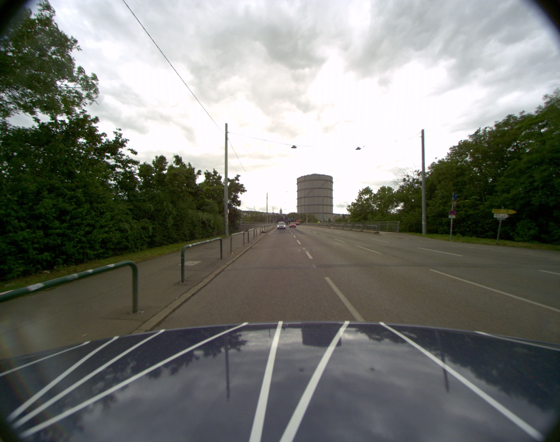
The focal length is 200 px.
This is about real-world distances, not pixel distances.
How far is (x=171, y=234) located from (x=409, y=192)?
29004mm

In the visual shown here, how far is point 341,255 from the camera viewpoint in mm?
9470

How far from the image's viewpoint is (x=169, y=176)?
12620 mm

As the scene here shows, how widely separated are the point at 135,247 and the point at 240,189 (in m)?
17.4

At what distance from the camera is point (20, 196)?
496 centimetres

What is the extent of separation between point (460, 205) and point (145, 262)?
87.8 ft

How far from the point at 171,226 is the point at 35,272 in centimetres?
611

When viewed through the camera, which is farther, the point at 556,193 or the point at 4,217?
the point at 556,193

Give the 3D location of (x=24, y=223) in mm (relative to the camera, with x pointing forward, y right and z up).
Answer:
(4973, -6490, -5)

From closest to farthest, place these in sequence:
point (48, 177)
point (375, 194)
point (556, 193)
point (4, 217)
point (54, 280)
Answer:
1. point (4, 217)
2. point (54, 280)
3. point (48, 177)
4. point (556, 193)
5. point (375, 194)

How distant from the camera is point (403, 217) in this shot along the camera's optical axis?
91.5 feet

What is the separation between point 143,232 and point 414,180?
29.9 meters

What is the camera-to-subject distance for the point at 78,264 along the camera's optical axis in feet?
21.6

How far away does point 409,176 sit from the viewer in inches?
1027

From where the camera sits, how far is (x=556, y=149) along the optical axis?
13.7 m

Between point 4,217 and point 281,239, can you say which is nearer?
point 4,217

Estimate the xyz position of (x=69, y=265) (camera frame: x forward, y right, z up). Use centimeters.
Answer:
(633, -679, -137)

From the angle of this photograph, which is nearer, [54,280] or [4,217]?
[4,217]

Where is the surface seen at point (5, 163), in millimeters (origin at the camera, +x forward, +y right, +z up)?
(5927, -8297, 1789)

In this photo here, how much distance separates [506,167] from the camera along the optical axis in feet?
66.8

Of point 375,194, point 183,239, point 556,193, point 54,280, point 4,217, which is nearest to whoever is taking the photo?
point 4,217

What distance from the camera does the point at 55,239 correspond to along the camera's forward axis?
578 centimetres

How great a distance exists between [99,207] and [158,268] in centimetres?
307
